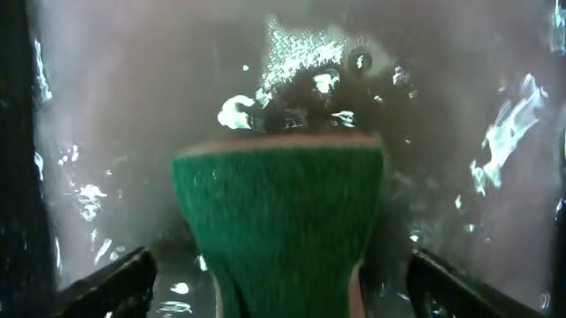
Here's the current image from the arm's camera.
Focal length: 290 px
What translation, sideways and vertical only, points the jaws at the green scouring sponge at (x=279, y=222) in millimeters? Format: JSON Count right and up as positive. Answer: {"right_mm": 0, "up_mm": 16}
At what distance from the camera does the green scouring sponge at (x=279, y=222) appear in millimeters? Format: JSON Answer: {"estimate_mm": 89}
